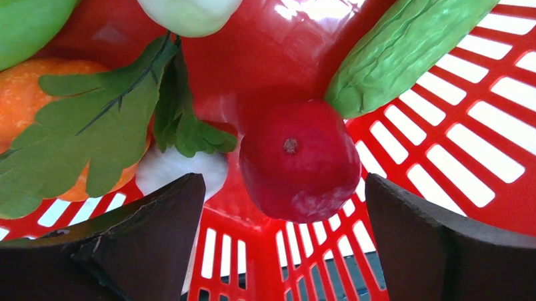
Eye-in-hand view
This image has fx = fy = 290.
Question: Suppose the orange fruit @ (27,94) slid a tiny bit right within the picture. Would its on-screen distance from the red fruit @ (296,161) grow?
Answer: no

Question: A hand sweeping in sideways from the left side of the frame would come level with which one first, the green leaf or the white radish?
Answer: the green leaf

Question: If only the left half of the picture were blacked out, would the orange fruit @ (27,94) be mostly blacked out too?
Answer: yes

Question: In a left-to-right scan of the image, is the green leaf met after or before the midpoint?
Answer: before

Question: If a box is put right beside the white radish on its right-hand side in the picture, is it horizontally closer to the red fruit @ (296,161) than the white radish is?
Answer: yes

